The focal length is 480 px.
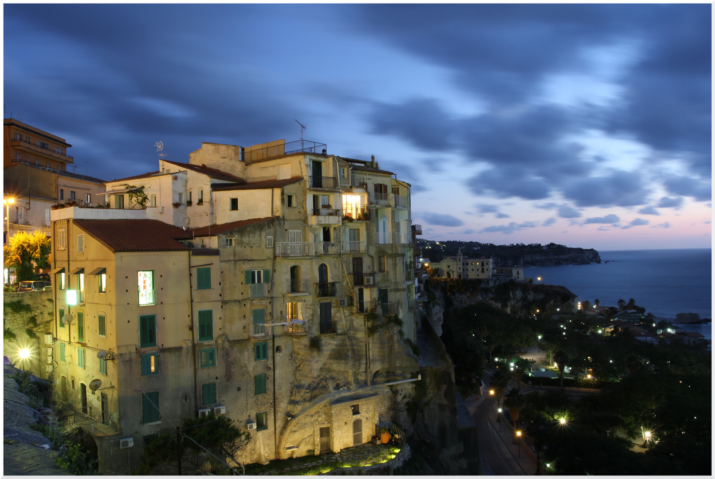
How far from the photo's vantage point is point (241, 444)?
99.3ft

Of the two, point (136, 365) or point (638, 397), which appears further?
point (638, 397)

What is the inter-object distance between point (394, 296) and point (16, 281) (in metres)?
29.0

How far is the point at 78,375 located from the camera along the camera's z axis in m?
30.5

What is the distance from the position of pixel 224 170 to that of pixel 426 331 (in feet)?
84.6

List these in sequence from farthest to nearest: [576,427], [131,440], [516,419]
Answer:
[516,419] → [576,427] → [131,440]

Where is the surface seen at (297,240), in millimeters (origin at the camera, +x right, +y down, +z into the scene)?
(-4245, 47, 34188)

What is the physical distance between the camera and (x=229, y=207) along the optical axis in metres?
34.8

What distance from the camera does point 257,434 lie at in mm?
31484

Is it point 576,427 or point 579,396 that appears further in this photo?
point 579,396

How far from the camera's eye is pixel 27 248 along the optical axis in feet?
125

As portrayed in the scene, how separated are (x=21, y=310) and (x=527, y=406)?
4573 centimetres

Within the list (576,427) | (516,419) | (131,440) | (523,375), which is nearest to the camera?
(131,440)

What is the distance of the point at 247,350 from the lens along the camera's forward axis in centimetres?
3139

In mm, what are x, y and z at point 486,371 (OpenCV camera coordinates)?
(19518, 19921, 73312)

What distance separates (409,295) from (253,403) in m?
17.6

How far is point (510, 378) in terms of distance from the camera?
6188cm

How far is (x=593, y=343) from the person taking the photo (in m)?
76.1

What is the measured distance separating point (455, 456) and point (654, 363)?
3870cm

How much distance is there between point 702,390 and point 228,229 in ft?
146

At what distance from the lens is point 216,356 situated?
29844mm

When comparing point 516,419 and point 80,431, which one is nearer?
point 80,431

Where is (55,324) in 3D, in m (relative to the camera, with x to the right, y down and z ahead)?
(-20.77, 5.87, 33.25)
